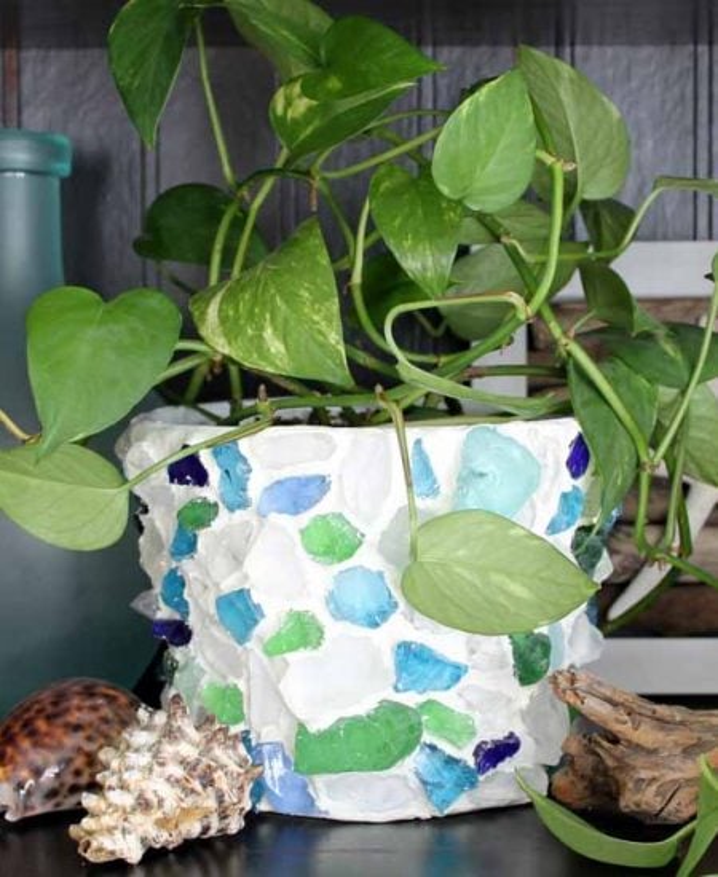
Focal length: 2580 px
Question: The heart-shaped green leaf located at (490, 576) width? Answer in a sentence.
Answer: The heart-shaped green leaf located at (490, 576) is roughly 37 mm across.

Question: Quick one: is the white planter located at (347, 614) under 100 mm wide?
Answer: no

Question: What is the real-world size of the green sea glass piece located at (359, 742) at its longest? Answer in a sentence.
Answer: From one end to the other, the green sea glass piece located at (359, 742) is roughly 43 mm.

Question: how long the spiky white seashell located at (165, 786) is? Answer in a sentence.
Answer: The physical length of the spiky white seashell located at (165, 786) comes to roughly 62 mm.

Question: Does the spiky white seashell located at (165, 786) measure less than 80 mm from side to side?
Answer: yes

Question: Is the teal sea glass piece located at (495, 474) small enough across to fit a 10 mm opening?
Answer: no

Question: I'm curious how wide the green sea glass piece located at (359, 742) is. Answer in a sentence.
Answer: The green sea glass piece located at (359, 742) has a width of 19 mm.

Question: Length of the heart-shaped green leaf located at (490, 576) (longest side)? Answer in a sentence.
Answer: At its longest, the heart-shaped green leaf located at (490, 576) measures roughly 58 mm.

